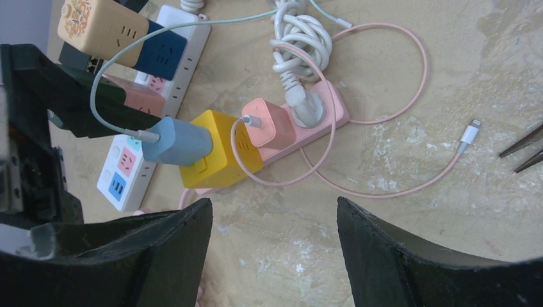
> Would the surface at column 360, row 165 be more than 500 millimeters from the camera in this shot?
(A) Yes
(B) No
(B) No
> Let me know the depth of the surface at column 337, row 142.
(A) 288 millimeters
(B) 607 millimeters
(A) 288 millimeters
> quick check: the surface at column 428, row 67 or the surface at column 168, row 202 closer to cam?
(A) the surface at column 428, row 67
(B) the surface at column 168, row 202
(A) the surface at column 428, row 67
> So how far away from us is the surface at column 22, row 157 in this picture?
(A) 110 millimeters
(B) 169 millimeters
(B) 169 millimeters
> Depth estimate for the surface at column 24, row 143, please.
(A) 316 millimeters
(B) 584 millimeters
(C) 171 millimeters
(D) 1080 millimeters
(C) 171 millimeters
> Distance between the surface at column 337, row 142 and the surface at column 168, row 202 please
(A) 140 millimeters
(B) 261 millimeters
(B) 261 millimeters
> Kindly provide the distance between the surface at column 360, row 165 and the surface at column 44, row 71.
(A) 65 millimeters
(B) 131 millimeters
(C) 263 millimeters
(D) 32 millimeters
(C) 263 millimeters
